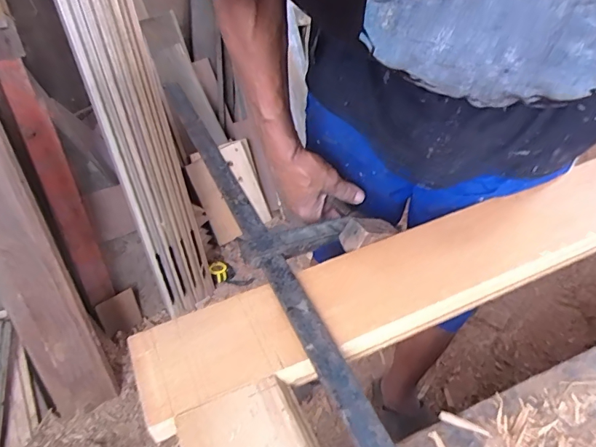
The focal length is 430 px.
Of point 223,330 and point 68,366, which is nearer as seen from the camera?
point 223,330

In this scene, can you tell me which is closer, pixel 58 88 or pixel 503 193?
pixel 503 193

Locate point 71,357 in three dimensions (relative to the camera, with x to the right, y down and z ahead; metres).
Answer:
(-0.482, 0.284, 0.866)

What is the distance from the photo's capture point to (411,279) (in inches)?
18.13

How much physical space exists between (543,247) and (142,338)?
1.420 feet

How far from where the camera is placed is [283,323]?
16.64 inches

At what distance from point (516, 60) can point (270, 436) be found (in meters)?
0.328

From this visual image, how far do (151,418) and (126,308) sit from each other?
0.851 m

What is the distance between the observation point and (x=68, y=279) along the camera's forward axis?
0.873 metres

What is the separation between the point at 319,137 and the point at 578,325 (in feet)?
3.147

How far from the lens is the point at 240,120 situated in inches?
58.60

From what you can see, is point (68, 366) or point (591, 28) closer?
point (591, 28)

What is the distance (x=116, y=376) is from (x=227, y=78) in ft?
3.320

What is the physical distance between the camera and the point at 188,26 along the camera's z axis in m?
1.409

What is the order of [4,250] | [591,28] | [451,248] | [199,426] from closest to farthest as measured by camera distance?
1. [591,28]
2. [199,426]
3. [451,248]
4. [4,250]

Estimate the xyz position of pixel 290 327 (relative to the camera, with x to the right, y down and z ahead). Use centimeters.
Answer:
(-0.8, 10.2, 41.9)

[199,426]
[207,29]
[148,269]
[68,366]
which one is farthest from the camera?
[207,29]

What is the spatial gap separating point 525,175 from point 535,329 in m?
0.798

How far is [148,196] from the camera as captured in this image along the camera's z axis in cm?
98.7

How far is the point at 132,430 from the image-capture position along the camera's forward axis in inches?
35.30

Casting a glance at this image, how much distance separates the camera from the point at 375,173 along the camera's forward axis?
62.1cm

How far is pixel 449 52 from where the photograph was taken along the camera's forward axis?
0.295 meters

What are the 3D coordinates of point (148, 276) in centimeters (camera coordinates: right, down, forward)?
(-43.2, 15.2, 119.0)
